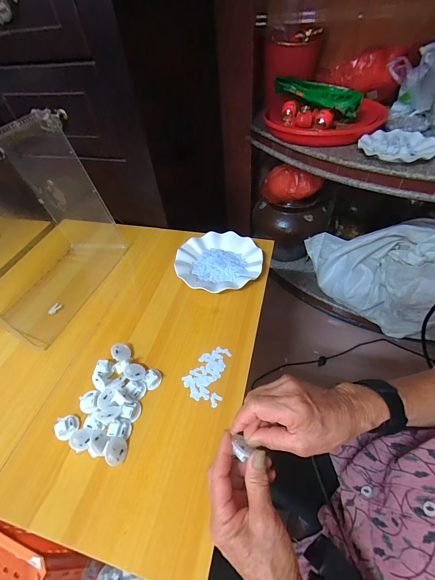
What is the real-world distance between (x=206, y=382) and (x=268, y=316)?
73.2cm

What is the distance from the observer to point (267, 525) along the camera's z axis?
262 mm

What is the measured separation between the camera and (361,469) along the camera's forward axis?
0.357 meters

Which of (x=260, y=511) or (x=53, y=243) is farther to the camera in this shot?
(x=53, y=243)

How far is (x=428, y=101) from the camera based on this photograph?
0.768 m

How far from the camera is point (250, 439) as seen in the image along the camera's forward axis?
12.36 inches

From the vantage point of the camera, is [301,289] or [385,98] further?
[301,289]

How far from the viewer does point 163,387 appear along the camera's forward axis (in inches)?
17.31

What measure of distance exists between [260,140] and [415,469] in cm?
97.3

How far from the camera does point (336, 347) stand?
3.347 feet

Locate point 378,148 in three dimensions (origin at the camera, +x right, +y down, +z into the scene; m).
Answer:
(0.413, -0.362, 0.718)

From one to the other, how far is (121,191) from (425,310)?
0.933 meters

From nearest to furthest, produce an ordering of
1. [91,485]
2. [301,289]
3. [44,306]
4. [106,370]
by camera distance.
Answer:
[91,485]
[106,370]
[44,306]
[301,289]

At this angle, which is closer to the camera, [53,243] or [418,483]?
[418,483]

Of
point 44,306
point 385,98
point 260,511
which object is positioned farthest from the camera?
point 385,98

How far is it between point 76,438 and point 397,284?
907 millimetres

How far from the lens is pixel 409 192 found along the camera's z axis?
2.267 feet

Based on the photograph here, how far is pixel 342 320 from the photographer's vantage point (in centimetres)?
109.8

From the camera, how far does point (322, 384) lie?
0.938 m

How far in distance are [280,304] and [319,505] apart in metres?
0.813

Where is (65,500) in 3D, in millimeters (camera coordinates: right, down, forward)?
(-190, 264, 351)

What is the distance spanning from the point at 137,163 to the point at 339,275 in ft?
2.449

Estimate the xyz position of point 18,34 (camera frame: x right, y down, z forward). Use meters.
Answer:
(-0.360, -0.463, 0.508)
